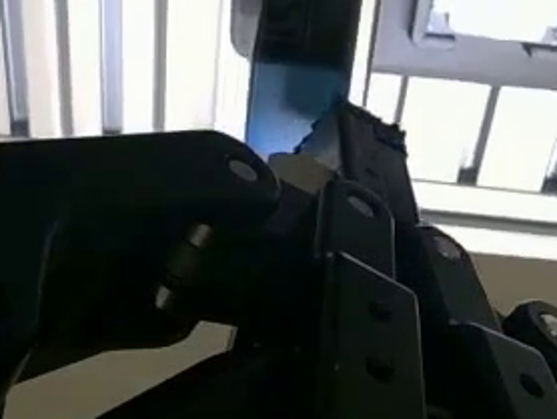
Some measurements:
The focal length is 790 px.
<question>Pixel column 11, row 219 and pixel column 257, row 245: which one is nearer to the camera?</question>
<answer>pixel column 11, row 219</answer>
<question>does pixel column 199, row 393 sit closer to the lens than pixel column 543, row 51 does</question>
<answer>yes</answer>
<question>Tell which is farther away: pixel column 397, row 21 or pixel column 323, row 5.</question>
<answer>pixel column 397, row 21</answer>
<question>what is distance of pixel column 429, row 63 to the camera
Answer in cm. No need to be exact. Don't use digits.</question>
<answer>thirty-two centimetres</answer>
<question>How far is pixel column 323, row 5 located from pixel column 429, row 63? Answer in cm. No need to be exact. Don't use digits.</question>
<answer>seventeen centimetres</answer>
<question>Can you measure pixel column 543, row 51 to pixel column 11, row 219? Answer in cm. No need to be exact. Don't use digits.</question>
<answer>twenty-six centimetres</answer>
